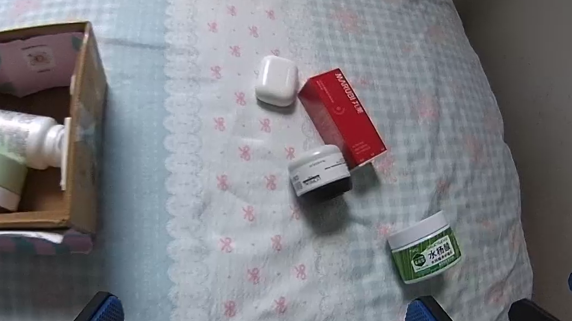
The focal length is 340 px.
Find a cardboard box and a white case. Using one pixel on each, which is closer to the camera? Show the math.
Cardboard box: pixel (82, 129), depth ≈ 22.0 cm
White case: pixel (276, 80), depth ≈ 33.8 cm
Compare the depths: 22.0 < 33.8
Answer: cardboard box
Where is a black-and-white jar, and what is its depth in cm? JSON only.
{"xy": [320, 177], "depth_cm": 29.8}
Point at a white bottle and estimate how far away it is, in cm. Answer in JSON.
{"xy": [15, 137], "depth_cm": 23.2}
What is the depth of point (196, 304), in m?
0.292
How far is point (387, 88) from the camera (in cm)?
38.8
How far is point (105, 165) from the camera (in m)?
0.299
